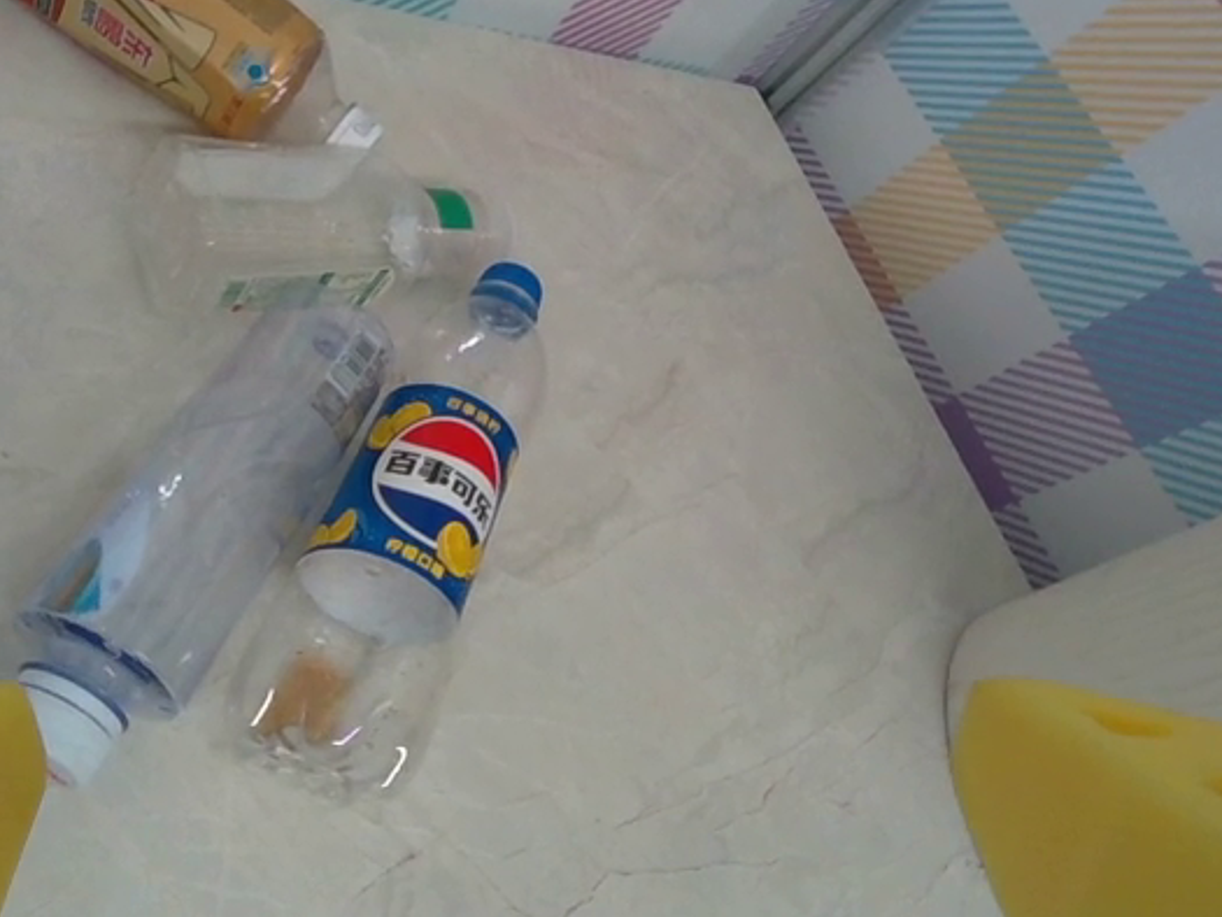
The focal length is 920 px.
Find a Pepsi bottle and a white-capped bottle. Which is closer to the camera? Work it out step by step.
Pepsi bottle: at (345, 673), depth ≈ 32.5 cm
White-capped bottle: at (126, 624), depth ≈ 24.9 cm
Comparison: 24.9 < 32.5
Closer to the camera: white-capped bottle
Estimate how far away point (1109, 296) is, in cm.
61.2
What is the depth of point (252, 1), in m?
0.37
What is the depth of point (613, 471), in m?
0.44
